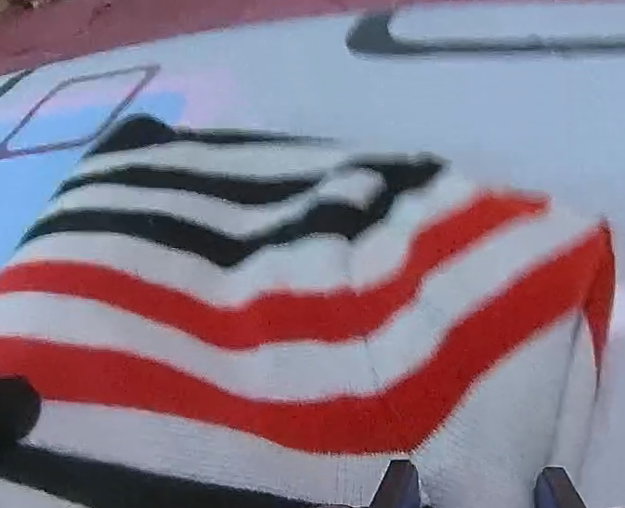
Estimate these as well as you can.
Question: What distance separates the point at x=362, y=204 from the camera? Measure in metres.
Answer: 0.237 metres.

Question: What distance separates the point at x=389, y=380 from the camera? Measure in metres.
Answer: 0.178 metres.

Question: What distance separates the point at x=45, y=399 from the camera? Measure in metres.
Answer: 0.196 metres.

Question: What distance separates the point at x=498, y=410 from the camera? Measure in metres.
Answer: 0.148 metres.

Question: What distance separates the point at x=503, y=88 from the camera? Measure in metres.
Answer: 0.357 metres.

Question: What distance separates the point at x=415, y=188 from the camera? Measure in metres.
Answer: 0.239 metres.

